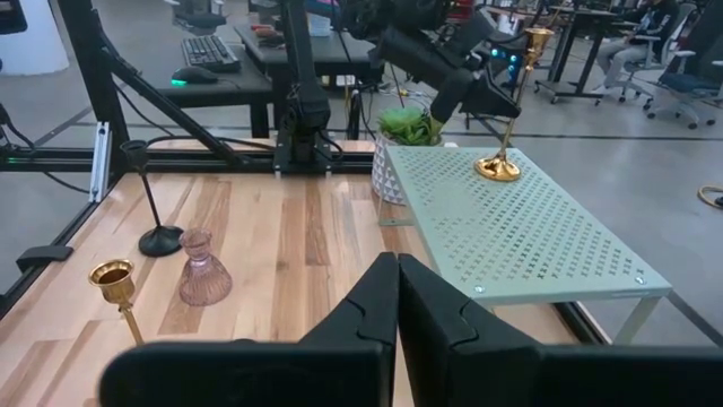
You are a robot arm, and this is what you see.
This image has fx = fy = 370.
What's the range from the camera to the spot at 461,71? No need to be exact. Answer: ~43 cm
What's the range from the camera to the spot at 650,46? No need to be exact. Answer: ~409 cm
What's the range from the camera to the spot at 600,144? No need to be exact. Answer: ~326 cm
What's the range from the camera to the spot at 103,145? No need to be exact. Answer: ~67 cm
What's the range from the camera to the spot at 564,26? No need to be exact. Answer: ~414 cm
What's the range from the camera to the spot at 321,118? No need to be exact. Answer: ~73 cm
